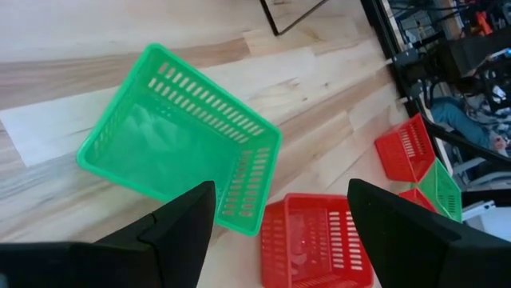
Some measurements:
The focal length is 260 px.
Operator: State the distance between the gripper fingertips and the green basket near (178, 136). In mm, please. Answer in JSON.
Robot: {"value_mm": 184}
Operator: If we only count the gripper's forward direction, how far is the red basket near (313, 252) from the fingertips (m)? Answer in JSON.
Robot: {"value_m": 0.183}
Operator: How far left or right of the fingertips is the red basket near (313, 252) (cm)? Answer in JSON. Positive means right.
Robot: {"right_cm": 6.4}
